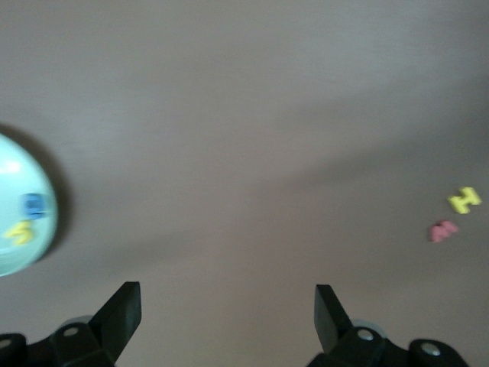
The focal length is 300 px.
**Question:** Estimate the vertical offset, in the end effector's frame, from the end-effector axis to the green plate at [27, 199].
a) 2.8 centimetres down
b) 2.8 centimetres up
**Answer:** b

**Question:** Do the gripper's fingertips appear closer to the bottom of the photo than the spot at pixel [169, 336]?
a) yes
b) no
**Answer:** b

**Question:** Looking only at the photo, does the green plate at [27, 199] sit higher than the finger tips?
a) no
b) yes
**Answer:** b

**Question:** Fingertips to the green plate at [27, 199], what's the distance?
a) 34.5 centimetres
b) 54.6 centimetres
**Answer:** a

